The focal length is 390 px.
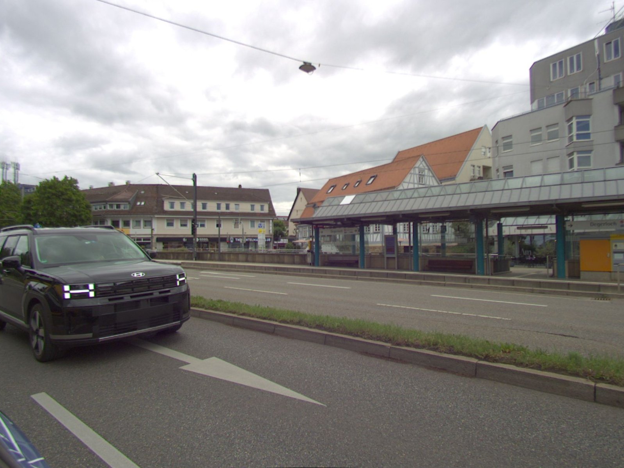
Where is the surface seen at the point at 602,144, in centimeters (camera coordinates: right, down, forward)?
(2326, -700, 3108)

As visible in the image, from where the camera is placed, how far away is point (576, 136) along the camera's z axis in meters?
31.9

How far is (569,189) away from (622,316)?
12.6 m

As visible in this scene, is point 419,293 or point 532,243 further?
point 532,243

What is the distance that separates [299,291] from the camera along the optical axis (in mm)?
12418

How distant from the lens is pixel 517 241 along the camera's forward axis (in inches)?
1500

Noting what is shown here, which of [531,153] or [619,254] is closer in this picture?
[619,254]

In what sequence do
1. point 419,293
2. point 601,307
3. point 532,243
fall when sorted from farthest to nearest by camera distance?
point 532,243 > point 419,293 > point 601,307

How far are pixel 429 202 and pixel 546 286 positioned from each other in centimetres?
824

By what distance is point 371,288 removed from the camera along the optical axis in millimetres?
14430

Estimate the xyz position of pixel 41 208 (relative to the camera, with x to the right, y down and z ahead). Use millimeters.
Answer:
(-38968, -3554, 56123)

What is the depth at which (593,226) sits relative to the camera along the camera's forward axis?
56.4ft

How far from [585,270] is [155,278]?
736 inches

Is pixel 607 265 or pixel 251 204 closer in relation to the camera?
pixel 607 265

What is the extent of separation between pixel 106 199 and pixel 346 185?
136 feet

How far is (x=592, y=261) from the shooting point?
17.1 metres

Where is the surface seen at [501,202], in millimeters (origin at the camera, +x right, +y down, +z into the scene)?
(9710, -1576, 19883)

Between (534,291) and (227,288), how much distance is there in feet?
34.3

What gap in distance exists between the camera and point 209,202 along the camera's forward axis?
66.9m

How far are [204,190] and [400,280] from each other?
60343mm

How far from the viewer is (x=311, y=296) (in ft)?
36.4

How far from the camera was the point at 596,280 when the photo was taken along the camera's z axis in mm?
16566

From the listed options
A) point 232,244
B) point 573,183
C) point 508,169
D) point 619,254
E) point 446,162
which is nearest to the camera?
point 619,254
